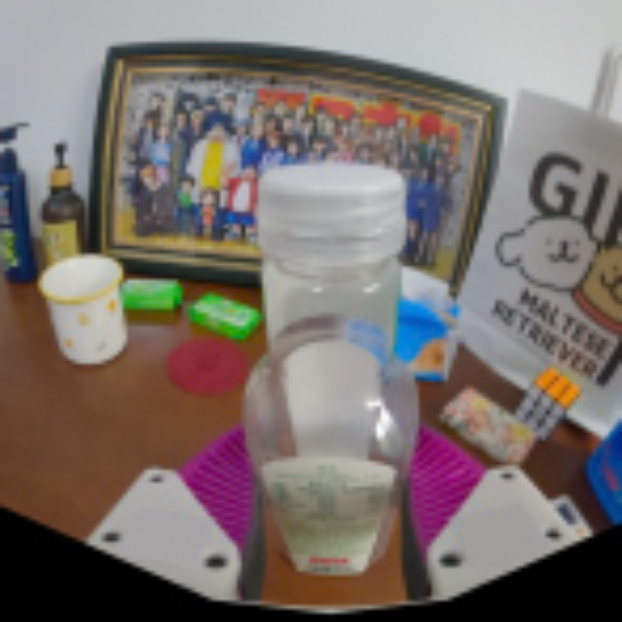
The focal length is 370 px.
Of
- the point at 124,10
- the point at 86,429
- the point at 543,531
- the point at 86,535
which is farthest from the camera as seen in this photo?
the point at 124,10

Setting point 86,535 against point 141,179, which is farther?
point 141,179

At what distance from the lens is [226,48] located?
1.260ft

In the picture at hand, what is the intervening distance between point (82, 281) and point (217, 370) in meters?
0.19

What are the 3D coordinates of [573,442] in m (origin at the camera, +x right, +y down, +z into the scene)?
(0.302, 0.164, 0.331)

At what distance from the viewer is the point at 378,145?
470 millimetres

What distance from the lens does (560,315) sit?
0.35 m

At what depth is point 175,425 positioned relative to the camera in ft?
1.02

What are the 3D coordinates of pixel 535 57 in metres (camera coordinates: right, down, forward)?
(0.385, -0.431, 0.432)

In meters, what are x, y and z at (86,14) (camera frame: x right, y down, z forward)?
(-0.390, -0.472, 0.361)

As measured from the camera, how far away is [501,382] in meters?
0.42

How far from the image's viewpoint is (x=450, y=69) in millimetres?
454

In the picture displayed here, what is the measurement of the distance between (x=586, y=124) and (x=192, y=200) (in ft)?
1.67

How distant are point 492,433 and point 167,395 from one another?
322 mm

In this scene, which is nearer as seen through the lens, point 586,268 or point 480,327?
point 586,268

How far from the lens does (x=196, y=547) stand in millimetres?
68

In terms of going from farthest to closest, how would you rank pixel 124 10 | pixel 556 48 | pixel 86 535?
pixel 556 48
pixel 124 10
pixel 86 535

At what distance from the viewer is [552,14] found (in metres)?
0.38

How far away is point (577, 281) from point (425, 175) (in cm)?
26.5

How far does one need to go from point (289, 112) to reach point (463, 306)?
1.160 feet

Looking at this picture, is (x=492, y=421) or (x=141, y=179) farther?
(x=141, y=179)

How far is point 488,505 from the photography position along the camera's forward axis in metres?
0.08

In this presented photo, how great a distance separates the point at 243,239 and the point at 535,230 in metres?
0.38
